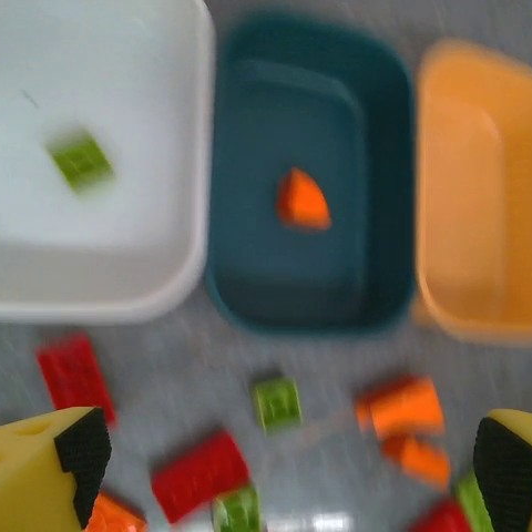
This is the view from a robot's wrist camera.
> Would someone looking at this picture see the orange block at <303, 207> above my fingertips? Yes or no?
Yes.
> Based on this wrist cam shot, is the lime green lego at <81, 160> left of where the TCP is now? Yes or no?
Yes.
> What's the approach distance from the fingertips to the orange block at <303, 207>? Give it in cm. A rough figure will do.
26 cm.
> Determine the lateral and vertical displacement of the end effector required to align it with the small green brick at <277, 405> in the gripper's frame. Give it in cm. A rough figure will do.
1 cm to the left; 17 cm down.
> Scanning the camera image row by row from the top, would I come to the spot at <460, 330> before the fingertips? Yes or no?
Yes.
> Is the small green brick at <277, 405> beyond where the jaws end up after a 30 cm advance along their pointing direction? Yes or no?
No.
